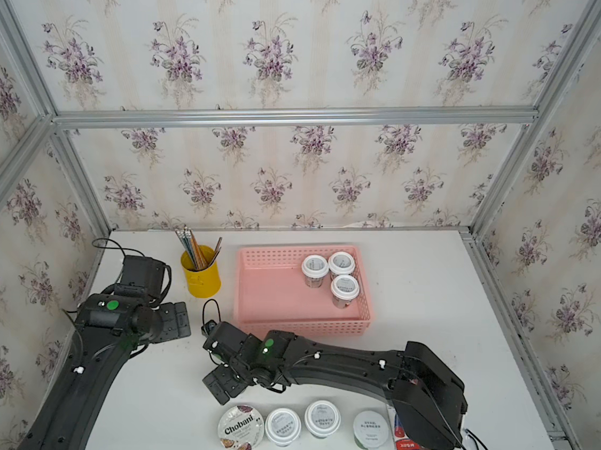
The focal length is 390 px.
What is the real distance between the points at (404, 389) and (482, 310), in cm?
73.6
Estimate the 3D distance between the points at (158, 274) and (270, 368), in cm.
23.0
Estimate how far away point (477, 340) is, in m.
0.99
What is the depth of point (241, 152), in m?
1.07
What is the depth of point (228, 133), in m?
1.03
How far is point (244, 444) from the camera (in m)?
0.77
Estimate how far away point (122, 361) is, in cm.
51.0
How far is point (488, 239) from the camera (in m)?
1.24
